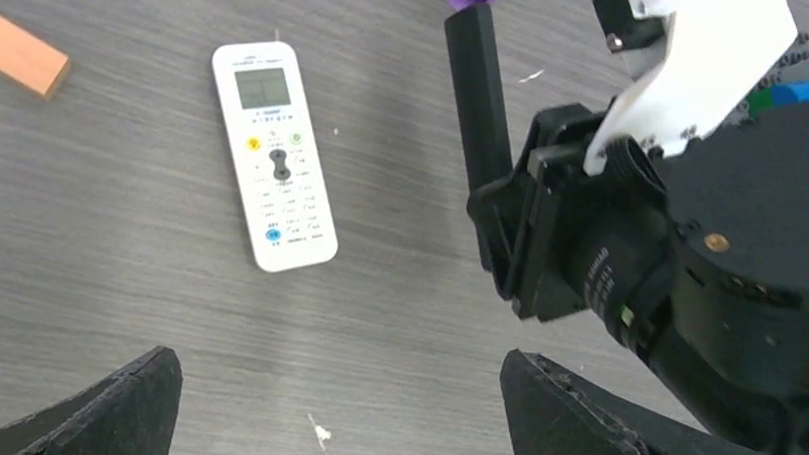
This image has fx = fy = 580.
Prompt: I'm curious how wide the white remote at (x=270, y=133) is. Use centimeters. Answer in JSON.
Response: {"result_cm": 4.8}

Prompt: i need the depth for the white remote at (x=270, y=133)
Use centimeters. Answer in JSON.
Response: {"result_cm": 32.8}

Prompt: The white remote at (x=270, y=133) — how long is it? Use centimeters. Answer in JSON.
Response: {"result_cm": 13.1}

